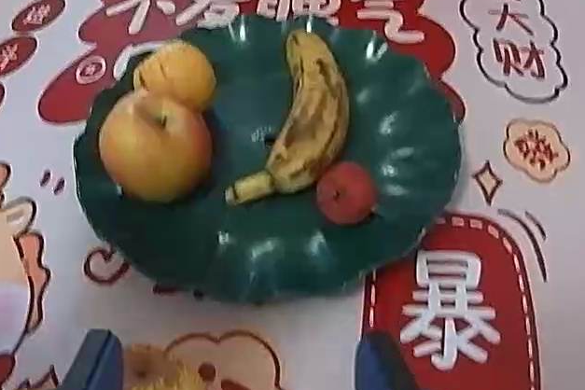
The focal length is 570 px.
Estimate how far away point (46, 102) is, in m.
0.430
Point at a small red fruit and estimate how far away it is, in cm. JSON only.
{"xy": [346, 192], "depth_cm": 30.4}
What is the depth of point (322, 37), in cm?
40.2
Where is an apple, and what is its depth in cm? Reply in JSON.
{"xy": [155, 146], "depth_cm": 30.8}
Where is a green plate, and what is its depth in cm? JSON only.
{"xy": [265, 253], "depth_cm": 31.1}
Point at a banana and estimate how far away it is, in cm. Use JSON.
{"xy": [312, 116], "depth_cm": 32.9}
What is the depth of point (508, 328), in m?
0.272
